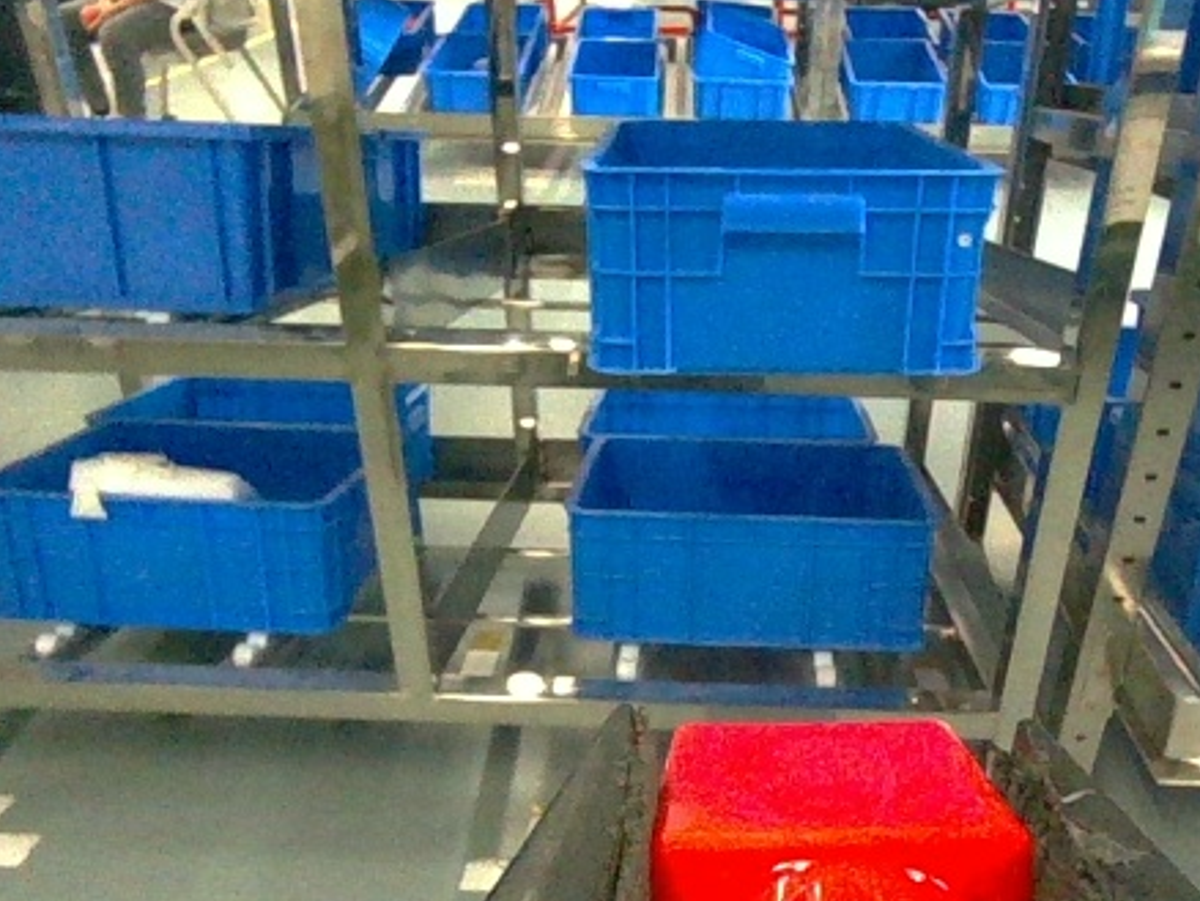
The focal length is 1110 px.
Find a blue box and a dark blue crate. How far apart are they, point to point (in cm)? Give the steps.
Blue box: pixel (754, 247), depth ≈ 83.8 cm
Dark blue crate: pixel (710, 543), depth ≈ 124.5 cm
Difference across the image ≈ 23.9 cm
Depth difference = 124.5 − 83.8 = 40.7 cm
Distance = √(difference across the image² + depth difference²) = √(23.9² + 40.7²) = 47.2 cm
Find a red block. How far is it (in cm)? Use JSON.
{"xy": [839, 864], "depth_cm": 8.4}
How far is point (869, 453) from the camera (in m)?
1.516
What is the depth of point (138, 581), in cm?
127.5
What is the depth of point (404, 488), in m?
1.067
